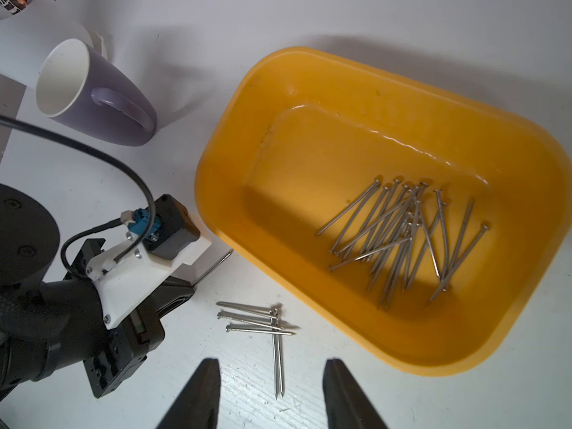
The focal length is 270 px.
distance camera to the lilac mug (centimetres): 25.9
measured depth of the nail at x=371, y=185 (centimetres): 24.4
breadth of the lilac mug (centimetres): 7.4
